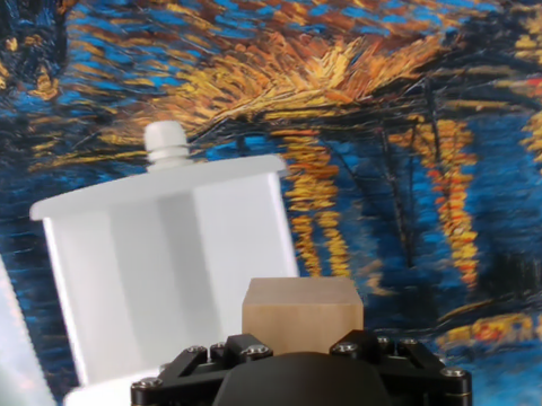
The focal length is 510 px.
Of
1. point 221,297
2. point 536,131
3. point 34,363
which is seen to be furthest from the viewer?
point 34,363

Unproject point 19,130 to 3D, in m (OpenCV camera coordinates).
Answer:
(-0.253, -0.073, 0.537)

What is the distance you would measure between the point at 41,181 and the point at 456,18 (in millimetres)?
447

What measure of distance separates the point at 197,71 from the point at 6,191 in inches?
9.00

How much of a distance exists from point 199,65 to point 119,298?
24.1 centimetres

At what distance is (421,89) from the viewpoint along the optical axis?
19.83 inches

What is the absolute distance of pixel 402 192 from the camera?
0.51 metres

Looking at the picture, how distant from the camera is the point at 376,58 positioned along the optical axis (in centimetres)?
50.6

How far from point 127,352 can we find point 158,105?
0.800 feet

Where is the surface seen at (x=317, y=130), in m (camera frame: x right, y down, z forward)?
(0.047, -0.073, 0.512)

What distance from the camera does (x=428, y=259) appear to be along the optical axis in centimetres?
50.8

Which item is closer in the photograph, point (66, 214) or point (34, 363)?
point (66, 214)

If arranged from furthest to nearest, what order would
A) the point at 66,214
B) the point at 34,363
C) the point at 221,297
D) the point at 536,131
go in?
the point at 34,363 > the point at 536,131 > the point at 221,297 > the point at 66,214

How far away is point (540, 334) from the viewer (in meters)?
0.50

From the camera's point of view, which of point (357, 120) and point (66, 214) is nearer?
point (66, 214)

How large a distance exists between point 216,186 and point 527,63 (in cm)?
33.4

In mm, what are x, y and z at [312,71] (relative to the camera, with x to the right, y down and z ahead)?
(41, -132, 512)

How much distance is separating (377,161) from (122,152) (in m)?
0.26

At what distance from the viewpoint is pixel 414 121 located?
1.659 feet

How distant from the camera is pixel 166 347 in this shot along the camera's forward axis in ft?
1.39

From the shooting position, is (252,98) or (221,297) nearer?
(221,297)

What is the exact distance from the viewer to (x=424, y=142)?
50.6 cm

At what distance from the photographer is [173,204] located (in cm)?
42.0
